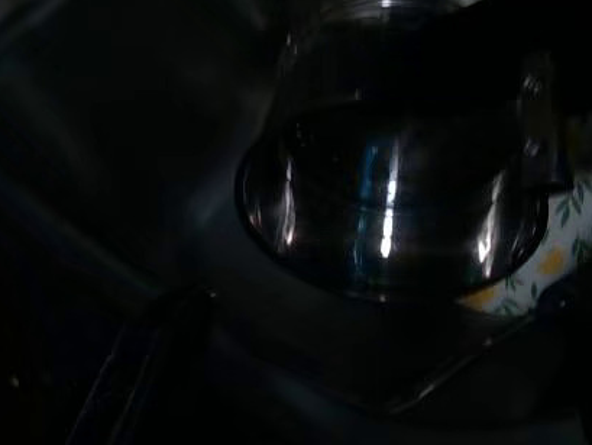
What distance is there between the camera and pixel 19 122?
1.043 ft

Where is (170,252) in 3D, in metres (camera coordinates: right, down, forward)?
(-0.085, 0.021, 0.406)

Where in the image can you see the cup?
[387,212]

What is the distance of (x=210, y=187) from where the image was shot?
444 mm

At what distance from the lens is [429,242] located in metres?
0.306

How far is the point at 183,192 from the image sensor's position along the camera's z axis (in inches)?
16.79

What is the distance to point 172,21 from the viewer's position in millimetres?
389

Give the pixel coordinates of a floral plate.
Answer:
(575,218)

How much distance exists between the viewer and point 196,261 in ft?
1.365

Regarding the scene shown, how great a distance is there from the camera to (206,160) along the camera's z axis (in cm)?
44.1

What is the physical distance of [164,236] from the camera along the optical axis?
0.408 m

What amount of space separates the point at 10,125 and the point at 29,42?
0.048 meters

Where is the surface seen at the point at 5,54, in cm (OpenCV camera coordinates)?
(-15.0, -8.7, 31.9)
